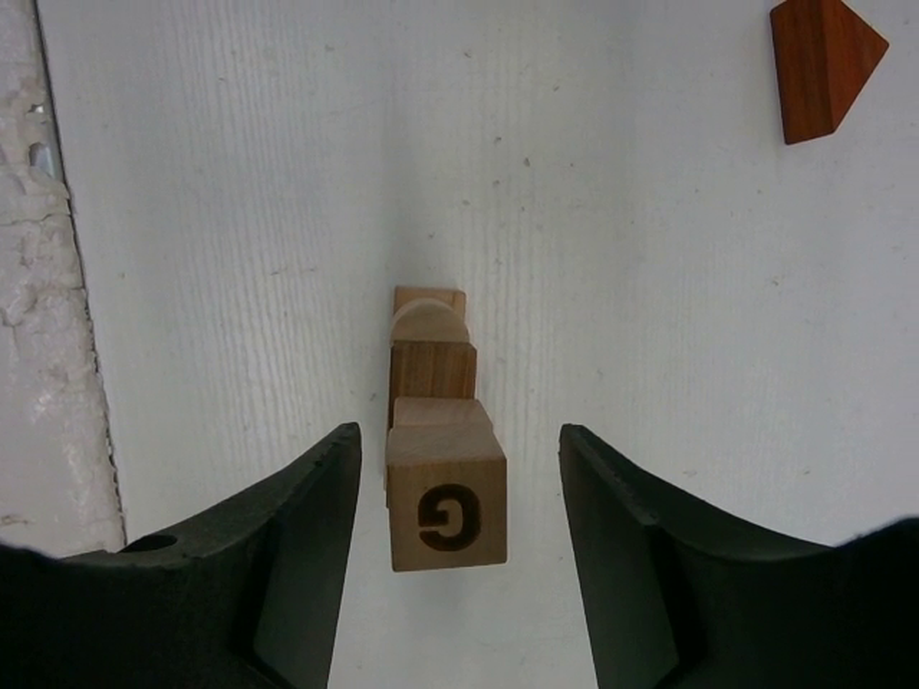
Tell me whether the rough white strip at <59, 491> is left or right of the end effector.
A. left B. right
A
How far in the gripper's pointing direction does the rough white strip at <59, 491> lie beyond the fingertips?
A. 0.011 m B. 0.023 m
B
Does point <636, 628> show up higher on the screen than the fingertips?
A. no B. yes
A
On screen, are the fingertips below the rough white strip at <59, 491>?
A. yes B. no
B
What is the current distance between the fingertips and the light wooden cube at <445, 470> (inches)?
0.7 in.
